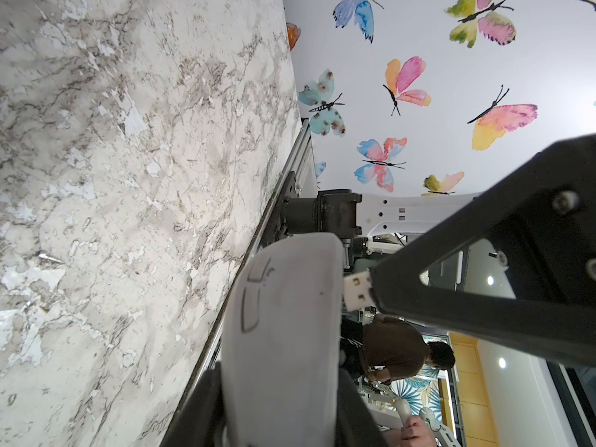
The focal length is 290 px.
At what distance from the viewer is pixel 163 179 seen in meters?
0.239

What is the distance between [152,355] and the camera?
0.231 metres

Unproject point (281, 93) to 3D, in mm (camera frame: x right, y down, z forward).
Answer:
(-33, -227, 531)

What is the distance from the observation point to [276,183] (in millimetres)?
516

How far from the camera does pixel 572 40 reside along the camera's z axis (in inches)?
21.98

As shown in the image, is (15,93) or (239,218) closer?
(15,93)

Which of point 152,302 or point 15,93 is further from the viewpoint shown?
point 152,302

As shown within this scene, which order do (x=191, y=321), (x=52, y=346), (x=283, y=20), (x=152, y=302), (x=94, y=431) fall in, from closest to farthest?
1. (x=52, y=346)
2. (x=94, y=431)
3. (x=152, y=302)
4. (x=191, y=321)
5. (x=283, y=20)

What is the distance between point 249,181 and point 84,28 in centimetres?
25.4

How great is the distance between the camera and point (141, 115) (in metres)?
0.214

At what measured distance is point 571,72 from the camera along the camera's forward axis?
587mm

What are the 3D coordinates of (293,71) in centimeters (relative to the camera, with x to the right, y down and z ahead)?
(-1.3, -33.1, 66.6)

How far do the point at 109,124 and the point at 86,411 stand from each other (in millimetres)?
180

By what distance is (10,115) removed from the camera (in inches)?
5.22

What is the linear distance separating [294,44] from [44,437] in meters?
0.699

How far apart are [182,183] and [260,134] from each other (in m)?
0.212

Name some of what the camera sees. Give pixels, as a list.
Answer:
- wireless mouse receiver (356,290)

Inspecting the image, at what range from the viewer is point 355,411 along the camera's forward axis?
7.4cm
